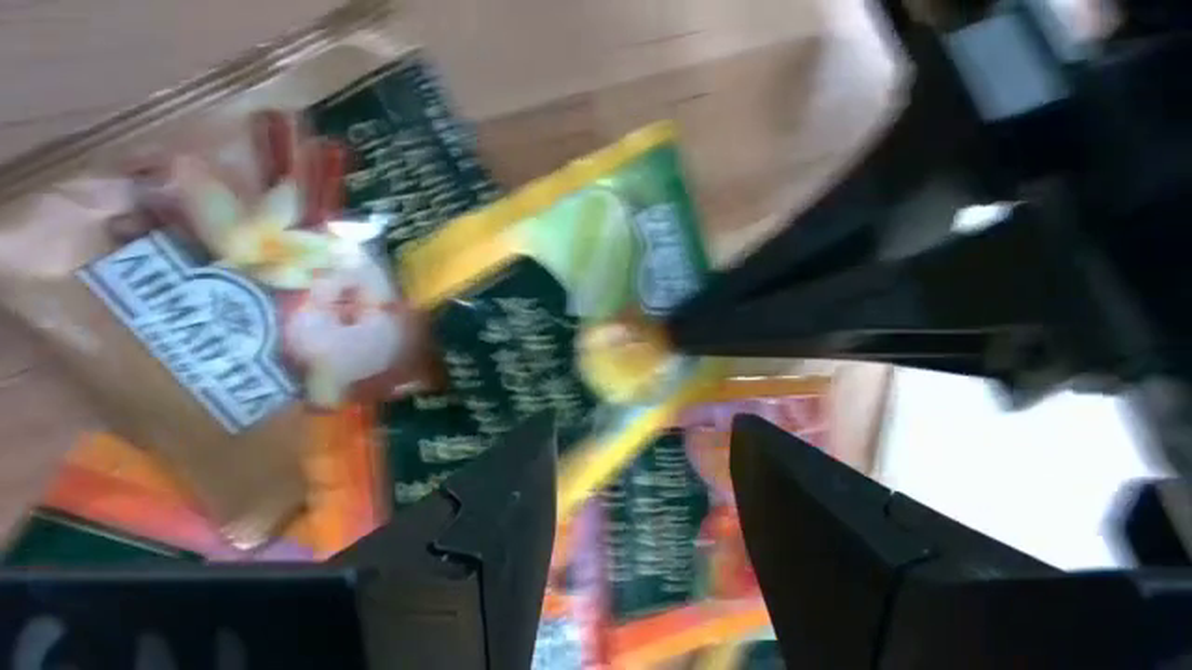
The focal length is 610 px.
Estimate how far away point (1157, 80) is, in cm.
10.6
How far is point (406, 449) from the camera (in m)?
0.111
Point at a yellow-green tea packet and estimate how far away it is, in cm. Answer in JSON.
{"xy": [552, 272], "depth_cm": 12.8}
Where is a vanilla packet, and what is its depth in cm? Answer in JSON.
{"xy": [209, 220], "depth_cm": 9.8}
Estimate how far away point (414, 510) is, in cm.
6.9
